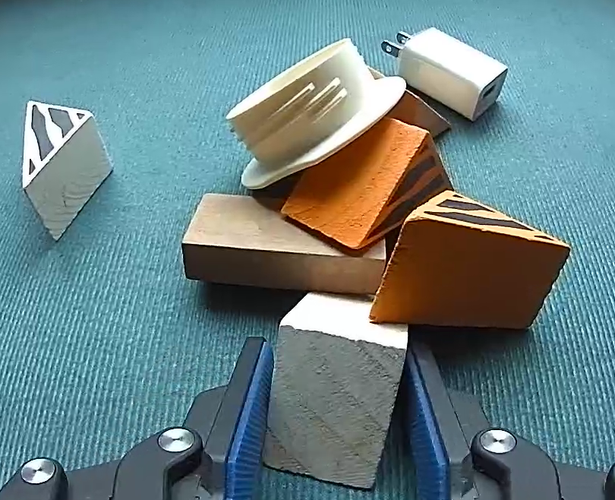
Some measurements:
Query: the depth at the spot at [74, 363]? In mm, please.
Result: About 131 mm.
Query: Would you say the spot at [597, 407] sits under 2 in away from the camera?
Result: No.
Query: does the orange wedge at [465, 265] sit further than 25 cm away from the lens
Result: No.
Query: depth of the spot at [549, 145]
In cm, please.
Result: About 18.4 cm.
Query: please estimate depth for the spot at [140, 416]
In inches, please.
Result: About 4.8 in.
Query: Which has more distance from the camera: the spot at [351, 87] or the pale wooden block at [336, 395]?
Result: The spot at [351, 87].
